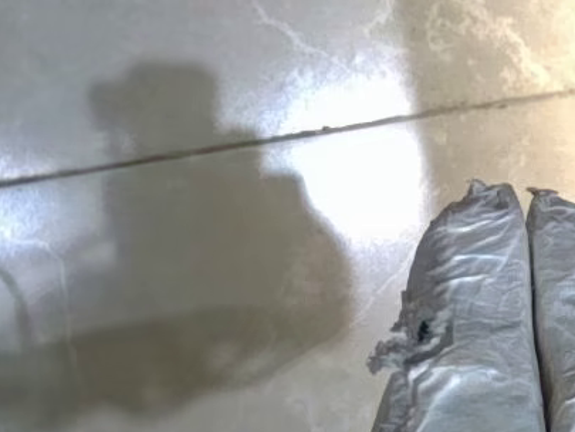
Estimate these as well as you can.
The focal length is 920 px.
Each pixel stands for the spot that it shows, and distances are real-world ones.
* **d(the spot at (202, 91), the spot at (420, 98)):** 15.4 cm
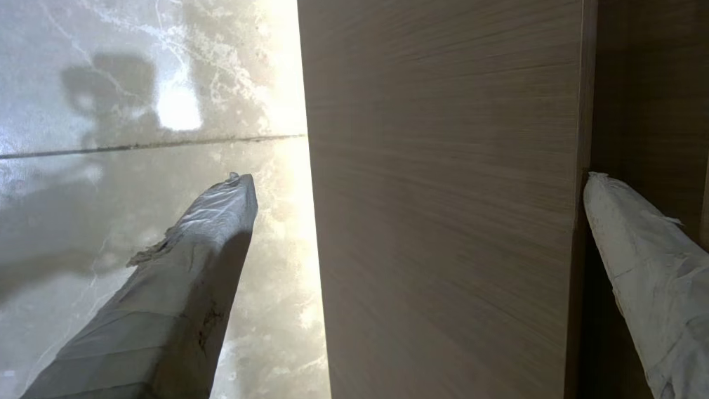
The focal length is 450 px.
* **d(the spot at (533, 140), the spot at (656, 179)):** 3.5 cm
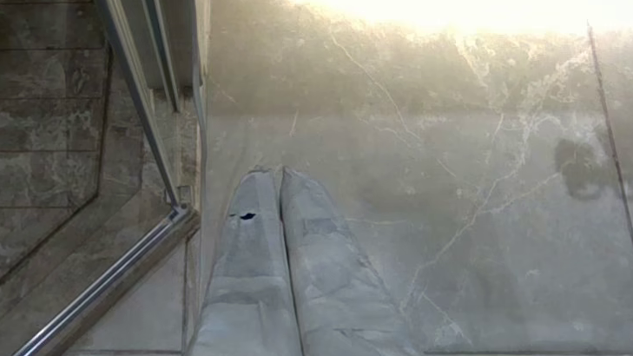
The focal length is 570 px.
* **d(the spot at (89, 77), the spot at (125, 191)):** 19.6 cm
